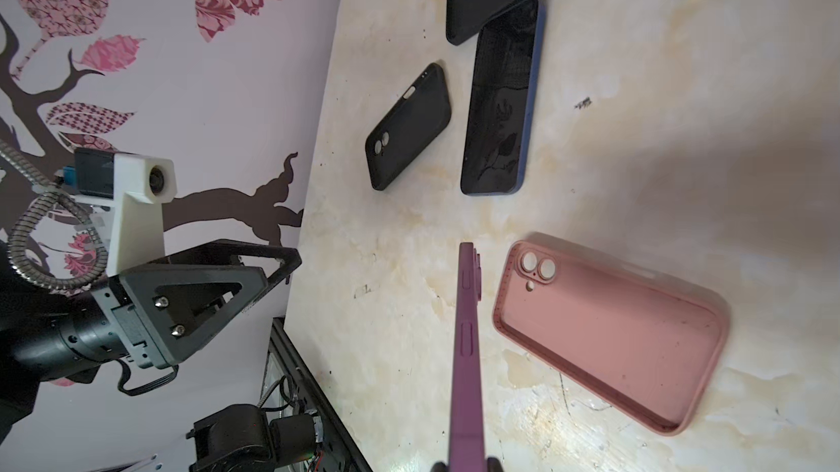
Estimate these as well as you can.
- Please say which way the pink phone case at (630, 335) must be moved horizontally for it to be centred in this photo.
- Left
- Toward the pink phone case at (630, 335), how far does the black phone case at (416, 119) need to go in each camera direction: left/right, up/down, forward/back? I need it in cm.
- Right: 15.9 cm, down: 20.6 cm, back: 17.5 cm
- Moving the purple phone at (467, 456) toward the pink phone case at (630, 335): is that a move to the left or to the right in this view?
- Right
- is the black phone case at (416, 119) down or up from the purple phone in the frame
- Up
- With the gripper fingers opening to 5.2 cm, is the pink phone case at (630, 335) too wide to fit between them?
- Yes
